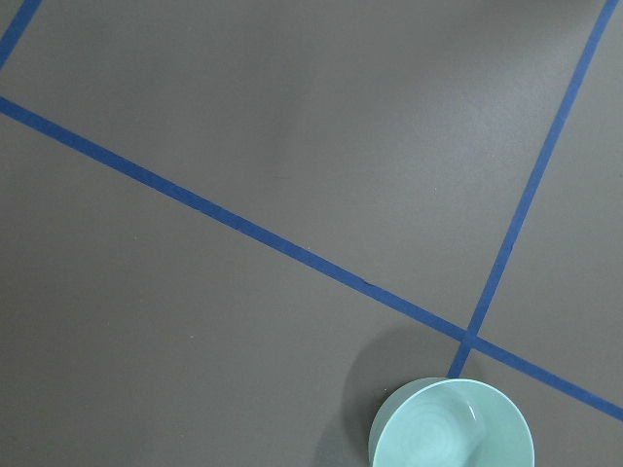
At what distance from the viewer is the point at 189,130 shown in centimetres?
32.9

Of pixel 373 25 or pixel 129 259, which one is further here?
pixel 373 25

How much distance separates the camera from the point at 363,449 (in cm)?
34.1

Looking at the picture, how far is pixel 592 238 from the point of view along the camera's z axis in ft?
1.239

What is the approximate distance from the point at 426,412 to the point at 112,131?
31.1cm

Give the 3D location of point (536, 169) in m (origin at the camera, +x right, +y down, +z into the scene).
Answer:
(0.186, -0.054, 0.372)

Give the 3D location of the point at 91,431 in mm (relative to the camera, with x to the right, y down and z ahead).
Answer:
(-152, 136, 312)

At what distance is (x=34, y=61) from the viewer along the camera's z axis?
314mm

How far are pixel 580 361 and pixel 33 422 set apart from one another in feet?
1.371

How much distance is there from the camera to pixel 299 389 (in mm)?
335

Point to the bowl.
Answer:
(450, 426)

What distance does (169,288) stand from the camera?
323 millimetres

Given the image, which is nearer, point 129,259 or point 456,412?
point 129,259

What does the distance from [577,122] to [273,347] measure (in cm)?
31.3

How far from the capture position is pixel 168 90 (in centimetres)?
32.8

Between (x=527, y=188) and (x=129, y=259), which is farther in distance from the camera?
(x=527, y=188)

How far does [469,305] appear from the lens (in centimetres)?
35.9

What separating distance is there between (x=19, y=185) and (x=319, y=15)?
250 mm
